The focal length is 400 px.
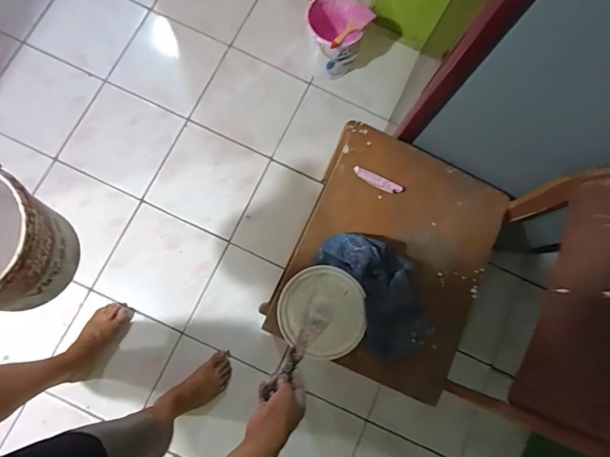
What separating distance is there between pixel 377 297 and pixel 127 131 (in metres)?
0.982

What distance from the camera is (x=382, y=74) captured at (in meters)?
1.416

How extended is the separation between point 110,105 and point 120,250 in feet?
1.613

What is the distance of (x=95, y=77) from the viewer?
4.505 ft

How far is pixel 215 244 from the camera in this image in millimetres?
1251

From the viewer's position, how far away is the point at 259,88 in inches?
52.49

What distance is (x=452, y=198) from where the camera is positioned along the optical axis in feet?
2.926

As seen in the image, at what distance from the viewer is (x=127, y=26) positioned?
1.406 meters

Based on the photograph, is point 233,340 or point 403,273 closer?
point 403,273

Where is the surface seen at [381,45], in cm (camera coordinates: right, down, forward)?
(28.1, -67.1, 147.2)

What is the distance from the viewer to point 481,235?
88.2cm

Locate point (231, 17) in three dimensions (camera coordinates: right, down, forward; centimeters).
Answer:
(-26.8, -77.0, 146.3)

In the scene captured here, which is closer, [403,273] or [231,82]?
[403,273]

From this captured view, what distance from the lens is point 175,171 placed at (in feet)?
4.254

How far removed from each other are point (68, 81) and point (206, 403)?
114.5 centimetres

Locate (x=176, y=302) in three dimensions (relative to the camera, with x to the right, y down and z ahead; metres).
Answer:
(-0.391, 0.226, 1.219)

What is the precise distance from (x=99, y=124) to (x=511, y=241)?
1.378m

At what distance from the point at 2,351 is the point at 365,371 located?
3.512 feet

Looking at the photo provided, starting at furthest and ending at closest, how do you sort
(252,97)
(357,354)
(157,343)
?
(252,97) > (157,343) > (357,354)

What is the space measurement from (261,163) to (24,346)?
892mm

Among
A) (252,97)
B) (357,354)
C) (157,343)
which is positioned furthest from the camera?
(252,97)

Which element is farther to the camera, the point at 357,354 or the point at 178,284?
the point at 178,284

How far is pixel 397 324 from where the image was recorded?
0.813m
